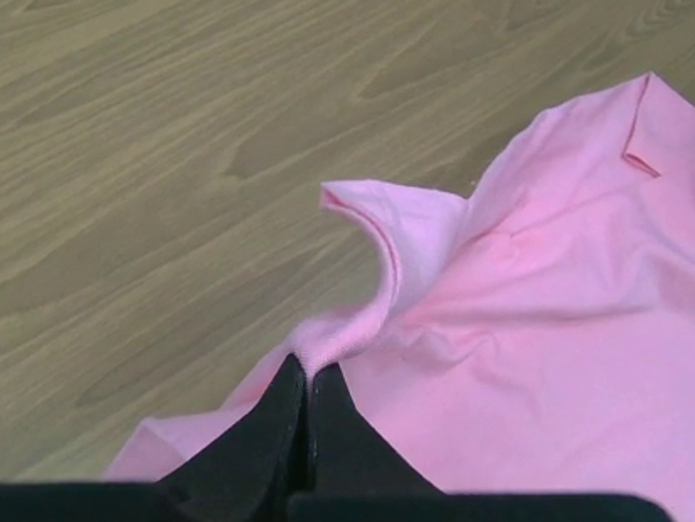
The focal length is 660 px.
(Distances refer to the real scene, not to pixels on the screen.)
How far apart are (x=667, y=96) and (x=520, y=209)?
0.163 metres

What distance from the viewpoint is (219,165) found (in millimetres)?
402

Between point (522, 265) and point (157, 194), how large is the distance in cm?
22.4

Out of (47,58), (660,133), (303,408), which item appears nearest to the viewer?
(303,408)

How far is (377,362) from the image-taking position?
1.196ft

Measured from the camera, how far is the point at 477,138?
44.5 cm

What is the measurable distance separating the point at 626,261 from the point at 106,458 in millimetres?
329

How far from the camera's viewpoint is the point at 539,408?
1.225ft

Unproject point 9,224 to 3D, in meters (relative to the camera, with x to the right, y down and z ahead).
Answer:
(-0.188, -0.020, 0.363)

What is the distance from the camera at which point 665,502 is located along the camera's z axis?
1.189 feet

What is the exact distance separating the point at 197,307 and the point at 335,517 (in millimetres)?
342

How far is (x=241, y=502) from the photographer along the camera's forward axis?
2.71 inches

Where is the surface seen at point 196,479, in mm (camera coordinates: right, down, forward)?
(-18, 26, 78)

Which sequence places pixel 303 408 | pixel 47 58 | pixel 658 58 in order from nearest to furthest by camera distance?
pixel 303 408
pixel 47 58
pixel 658 58

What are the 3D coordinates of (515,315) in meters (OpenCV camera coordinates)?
(0.100, 0.033, 0.392)

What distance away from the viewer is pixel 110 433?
32.7cm

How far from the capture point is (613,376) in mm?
391

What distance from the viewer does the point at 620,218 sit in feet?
1.424

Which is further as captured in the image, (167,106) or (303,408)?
(167,106)

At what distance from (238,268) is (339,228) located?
0.216 feet

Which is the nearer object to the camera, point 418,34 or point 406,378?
point 406,378

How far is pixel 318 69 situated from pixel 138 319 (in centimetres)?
20.6

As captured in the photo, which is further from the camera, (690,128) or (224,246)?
(690,128)
